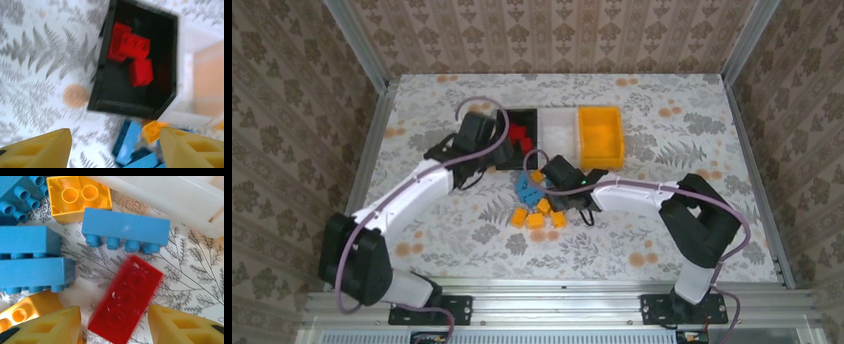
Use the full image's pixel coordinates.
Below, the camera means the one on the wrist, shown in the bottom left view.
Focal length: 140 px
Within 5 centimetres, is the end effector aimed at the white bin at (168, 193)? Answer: Nope.
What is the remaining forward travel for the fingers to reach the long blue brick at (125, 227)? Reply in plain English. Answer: It's 3.0 centimetres.
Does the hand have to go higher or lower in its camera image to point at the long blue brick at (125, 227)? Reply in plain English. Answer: Up, as the camera sees it.
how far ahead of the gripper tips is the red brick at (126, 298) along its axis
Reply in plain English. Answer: Still 0.6 centimetres.
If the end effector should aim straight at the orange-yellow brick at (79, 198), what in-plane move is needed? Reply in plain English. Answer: The offset is 2.8 centimetres left and 7.0 centimetres up.
